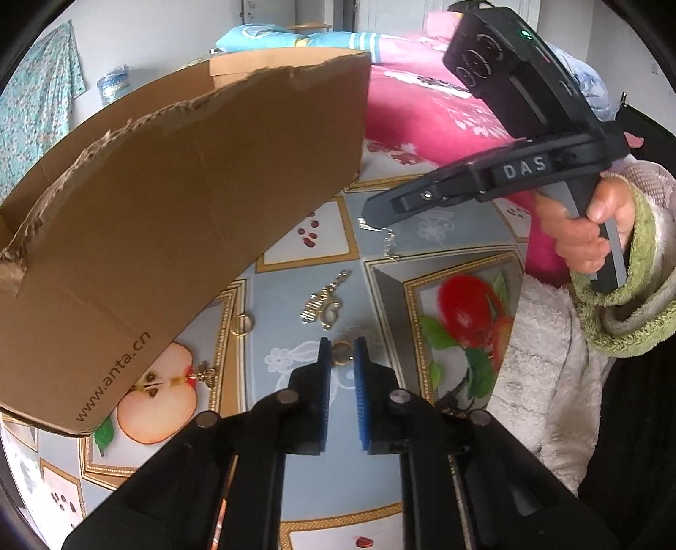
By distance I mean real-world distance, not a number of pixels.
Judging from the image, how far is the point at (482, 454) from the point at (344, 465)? about 73 millimeters
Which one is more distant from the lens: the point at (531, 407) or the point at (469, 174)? the point at (531, 407)
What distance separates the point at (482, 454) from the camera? about 52 millimeters
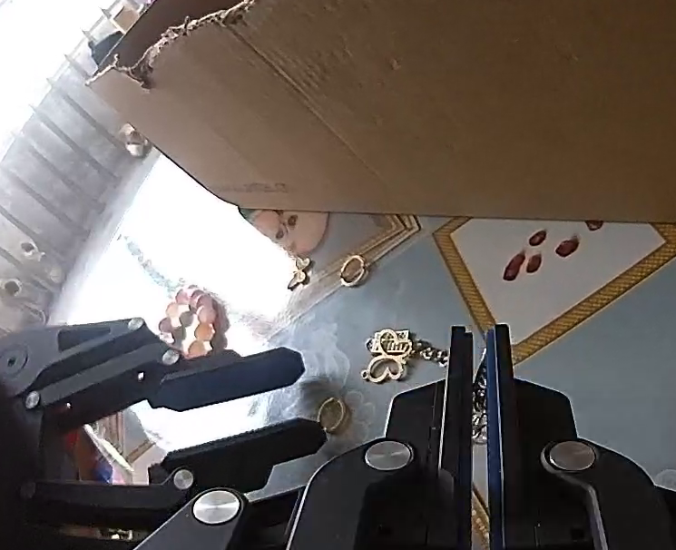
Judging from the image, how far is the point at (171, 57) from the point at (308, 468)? about 153 millimeters
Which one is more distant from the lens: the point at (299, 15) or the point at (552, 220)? the point at (552, 220)
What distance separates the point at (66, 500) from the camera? about 162 millimeters
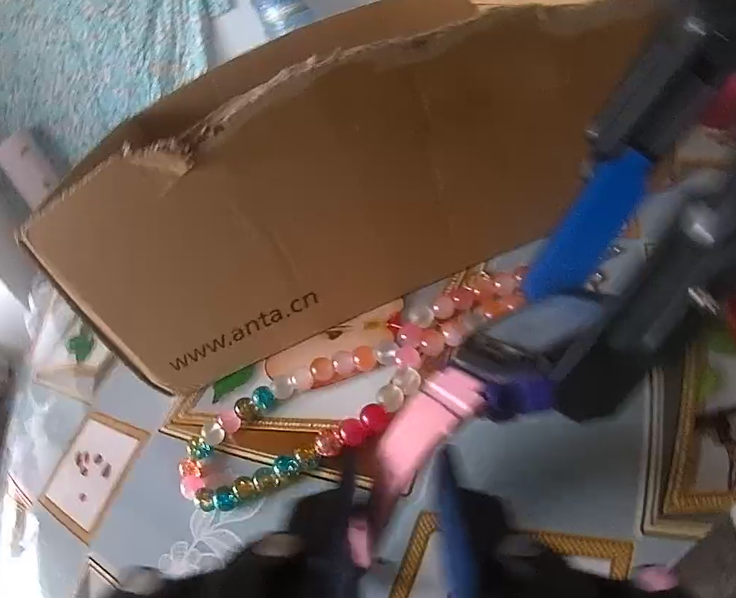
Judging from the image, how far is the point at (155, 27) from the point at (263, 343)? about 2028 millimeters
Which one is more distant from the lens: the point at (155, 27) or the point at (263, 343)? the point at (155, 27)
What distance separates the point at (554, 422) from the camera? about 136 millimeters
